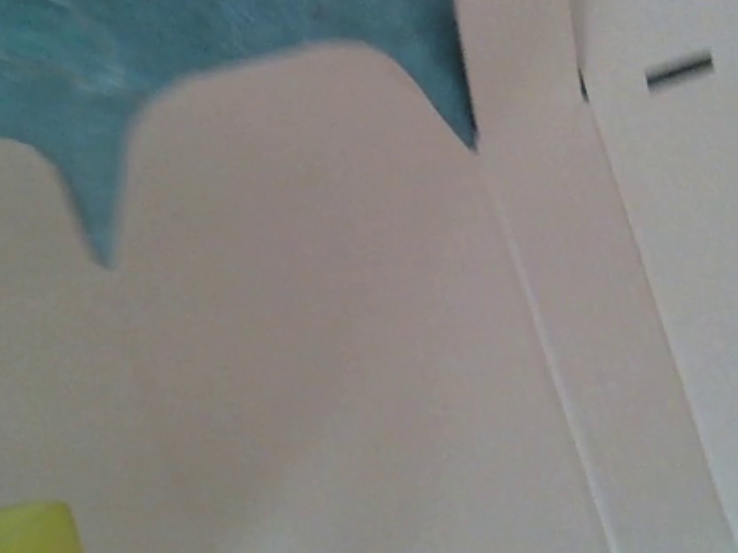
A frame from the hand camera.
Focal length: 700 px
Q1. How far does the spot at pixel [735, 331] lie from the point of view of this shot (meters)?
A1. 0.213 m

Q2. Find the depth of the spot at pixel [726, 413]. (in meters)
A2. 0.212 m

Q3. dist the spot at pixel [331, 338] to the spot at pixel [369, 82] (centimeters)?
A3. 6.9 cm

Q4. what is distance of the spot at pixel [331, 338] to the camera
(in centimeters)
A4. 18.3 cm

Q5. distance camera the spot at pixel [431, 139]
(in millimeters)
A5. 191 mm

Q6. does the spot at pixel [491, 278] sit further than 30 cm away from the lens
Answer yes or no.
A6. no

